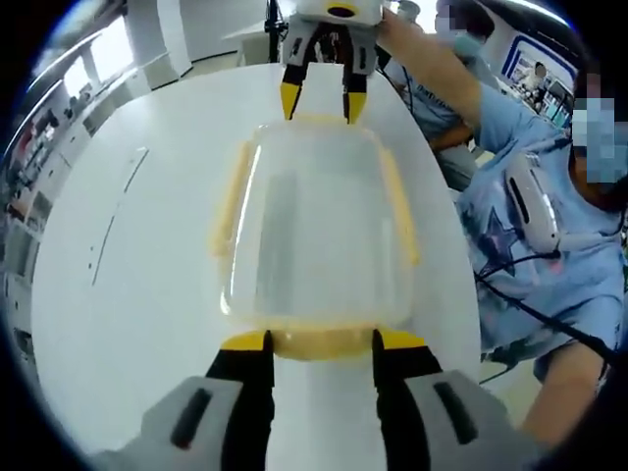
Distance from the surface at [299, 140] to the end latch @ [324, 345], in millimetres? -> 274mm
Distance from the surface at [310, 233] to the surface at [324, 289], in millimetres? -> 62mm
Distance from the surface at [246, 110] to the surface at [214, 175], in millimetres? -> 176mm
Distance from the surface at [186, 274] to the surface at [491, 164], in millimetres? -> 518mm
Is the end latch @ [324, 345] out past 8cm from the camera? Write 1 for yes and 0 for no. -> 1
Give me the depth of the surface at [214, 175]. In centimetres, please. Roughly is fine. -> 25cm
